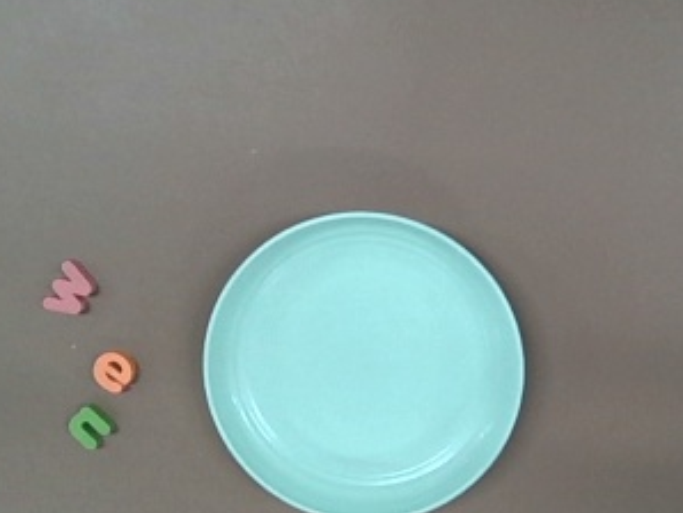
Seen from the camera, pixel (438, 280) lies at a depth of 21.5in.
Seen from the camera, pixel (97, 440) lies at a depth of 23.6in.
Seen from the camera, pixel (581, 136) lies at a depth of 21.1in.
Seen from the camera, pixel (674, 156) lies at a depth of 20.8in.
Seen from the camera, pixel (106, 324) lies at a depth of 23.3in.
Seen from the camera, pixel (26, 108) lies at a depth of 22.7in.
